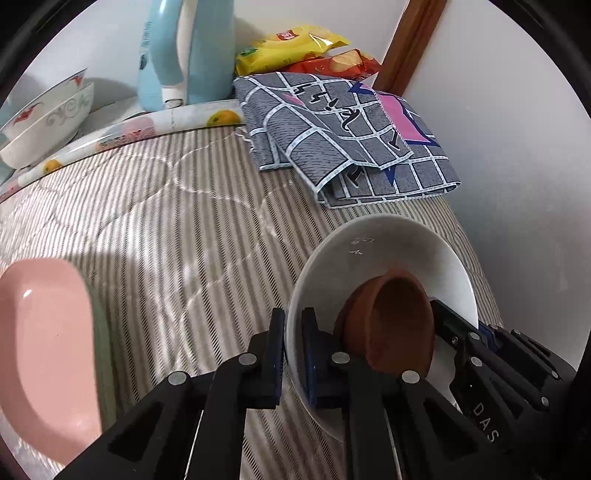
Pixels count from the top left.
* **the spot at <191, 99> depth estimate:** 0.21 meters
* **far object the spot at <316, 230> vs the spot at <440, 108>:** the spot at <440, 108>
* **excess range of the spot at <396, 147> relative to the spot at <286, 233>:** 0.05 meters
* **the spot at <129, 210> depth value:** 0.16 meters
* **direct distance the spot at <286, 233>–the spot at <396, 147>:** 0.18 meters
